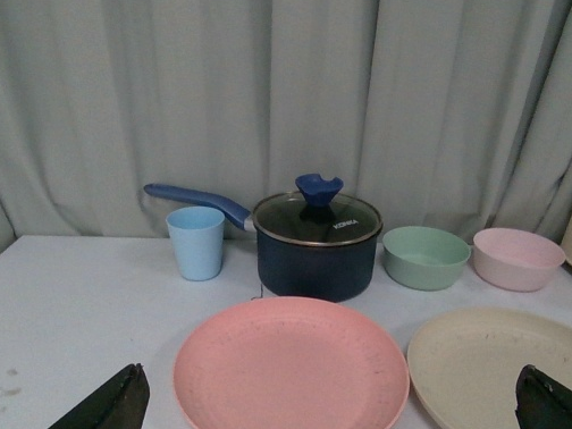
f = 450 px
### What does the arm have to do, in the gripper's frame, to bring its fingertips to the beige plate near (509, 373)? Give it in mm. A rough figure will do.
226 right; 252 down; 272 forward

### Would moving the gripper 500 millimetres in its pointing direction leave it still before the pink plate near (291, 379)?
no

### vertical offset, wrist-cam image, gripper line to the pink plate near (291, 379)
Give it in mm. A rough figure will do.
254 down

